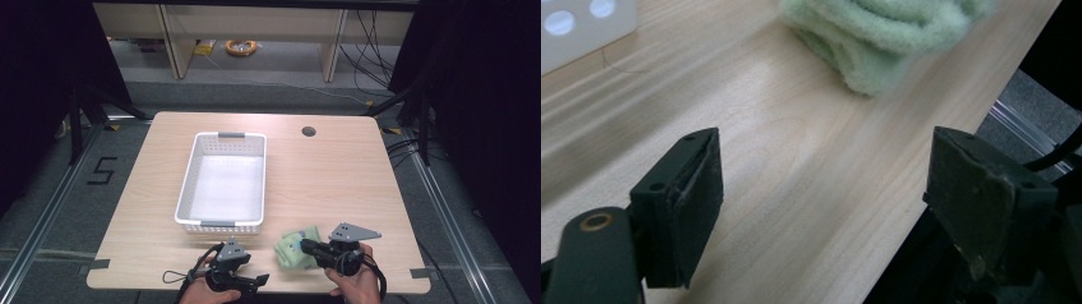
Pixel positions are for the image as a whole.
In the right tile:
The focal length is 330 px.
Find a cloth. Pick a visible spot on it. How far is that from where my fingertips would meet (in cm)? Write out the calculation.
Where the fingertips would meet: at (830, 143), depth ≈ 11.2 cm
Cloth: at (889, 11), depth ≈ 12.0 cm
Ahead = object depth - fingertip depth = 12.0 - 11.2 = 0.8 cm
Right of the fingertips ≈ 2.2 cm
Down from the fingertips ≈ -4.8 cm
Distance = √(ahead² + right² + down²) = √(0.8² + 2.2² + (-4.8)²) = 5.3 cm
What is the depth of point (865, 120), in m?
0.149
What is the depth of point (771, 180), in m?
0.123
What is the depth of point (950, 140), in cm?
8.6
